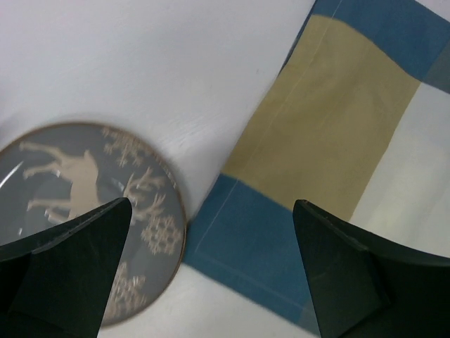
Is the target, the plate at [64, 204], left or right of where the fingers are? left
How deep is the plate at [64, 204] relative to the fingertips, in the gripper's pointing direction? 7.7cm
